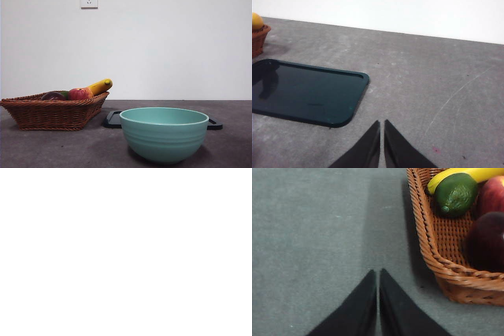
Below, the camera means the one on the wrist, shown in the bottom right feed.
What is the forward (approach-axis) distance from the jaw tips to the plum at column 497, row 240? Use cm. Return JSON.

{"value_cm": 12.4}

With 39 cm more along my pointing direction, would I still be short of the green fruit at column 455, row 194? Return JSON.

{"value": false}

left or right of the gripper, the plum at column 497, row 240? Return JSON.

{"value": "right"}

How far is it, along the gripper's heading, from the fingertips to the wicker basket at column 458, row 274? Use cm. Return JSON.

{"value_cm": 7.6}

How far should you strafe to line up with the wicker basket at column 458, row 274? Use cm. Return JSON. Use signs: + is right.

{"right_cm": 6.5}

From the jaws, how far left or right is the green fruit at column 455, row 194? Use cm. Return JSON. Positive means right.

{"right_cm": 10.4}

